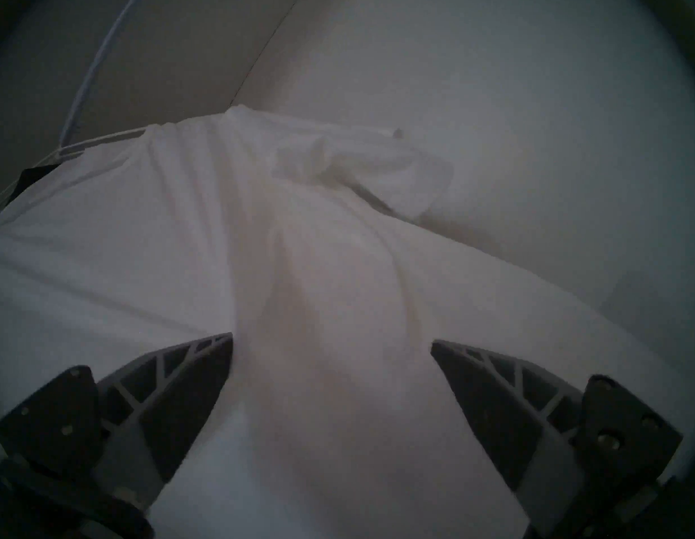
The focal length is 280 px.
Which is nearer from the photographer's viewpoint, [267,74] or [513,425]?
[513,425]

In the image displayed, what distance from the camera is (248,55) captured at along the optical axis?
0.484 meters

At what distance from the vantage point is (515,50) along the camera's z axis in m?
0.327

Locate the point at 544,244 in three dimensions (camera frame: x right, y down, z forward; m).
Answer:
(0.251, -0.031, 0.327)

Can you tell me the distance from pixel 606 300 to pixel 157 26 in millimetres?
767

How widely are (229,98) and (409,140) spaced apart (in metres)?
0.402

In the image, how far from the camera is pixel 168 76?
0.410 meters

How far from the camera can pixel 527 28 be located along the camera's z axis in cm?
31.6

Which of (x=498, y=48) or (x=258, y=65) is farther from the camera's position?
(x=258, y=65)

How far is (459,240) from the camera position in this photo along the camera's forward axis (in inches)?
14.40

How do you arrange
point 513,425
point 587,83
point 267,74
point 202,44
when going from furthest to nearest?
point 267,74, point 202,44, point 587,83, point 513,425

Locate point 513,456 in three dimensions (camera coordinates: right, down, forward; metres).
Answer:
(0.044, 0.049, 0.063)

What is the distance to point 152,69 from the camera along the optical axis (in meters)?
0.380

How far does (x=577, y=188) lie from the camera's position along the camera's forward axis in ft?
1.014

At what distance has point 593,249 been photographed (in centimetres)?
30.4

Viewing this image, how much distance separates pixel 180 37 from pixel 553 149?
605 millimetres

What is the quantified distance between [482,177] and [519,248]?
10.5cm

